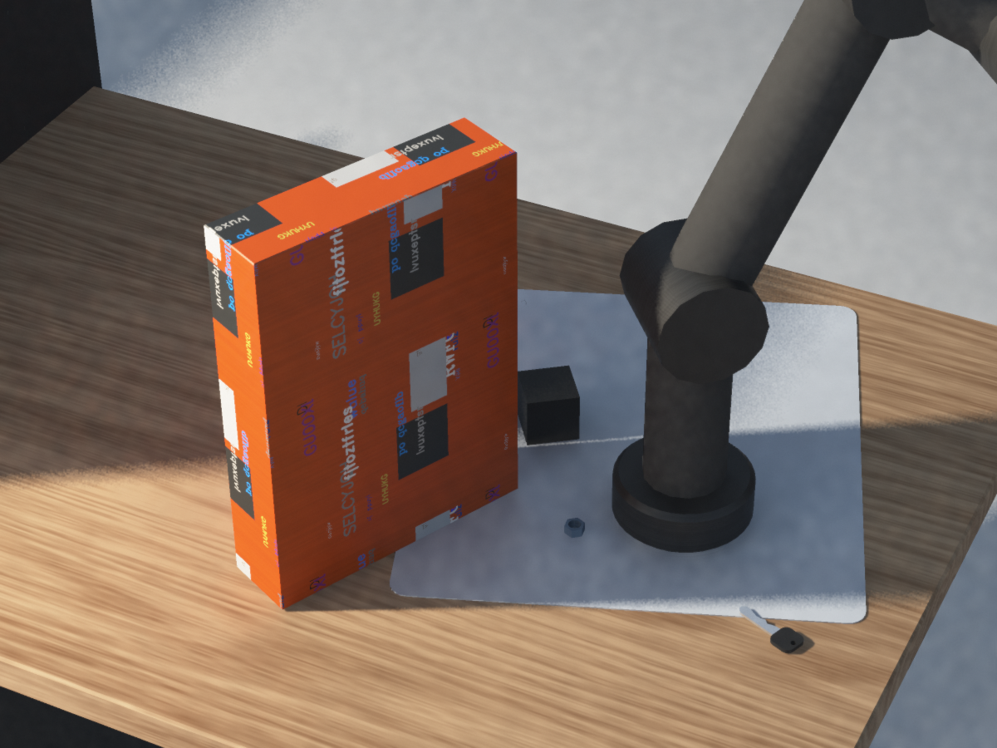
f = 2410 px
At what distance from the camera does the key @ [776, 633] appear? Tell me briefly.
1.59 m or so.
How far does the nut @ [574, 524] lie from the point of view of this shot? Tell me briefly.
Somewhere near 1.68 m.
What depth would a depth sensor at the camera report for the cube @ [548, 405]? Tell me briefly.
Looks like 1.74 m.
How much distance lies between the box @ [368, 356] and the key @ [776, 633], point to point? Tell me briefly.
Best guess: 0.33 m.
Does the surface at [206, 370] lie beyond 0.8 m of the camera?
Yes
